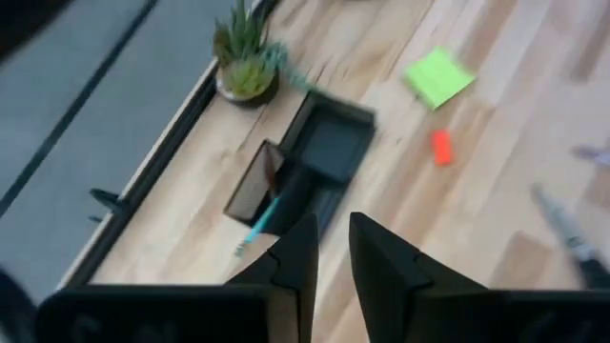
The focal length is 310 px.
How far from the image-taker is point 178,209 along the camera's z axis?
0.487 m

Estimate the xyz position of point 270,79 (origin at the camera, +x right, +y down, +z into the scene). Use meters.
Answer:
(-0.053, -0.137, 0.443)

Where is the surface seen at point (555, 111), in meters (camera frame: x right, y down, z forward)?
(0.338, -0.085, 0.416)

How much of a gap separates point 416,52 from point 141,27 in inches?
72.24

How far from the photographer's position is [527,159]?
40.6cm

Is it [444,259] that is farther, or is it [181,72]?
[181,72]

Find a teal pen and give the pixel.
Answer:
(259,226)

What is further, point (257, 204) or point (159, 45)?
point (159, 45)

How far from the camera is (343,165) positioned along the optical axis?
1.480 ft

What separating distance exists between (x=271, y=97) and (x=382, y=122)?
0.175 meters

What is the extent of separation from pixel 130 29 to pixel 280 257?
7.131 feet

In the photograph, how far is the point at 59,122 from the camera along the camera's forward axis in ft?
5.547

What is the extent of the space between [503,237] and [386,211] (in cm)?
14.7

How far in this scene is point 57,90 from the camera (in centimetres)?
175.5

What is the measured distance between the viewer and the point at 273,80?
1.483 feet

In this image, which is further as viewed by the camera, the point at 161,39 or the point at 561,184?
the point at 161,39

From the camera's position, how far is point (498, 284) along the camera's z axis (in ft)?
1.231

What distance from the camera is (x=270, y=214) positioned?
1.251ft
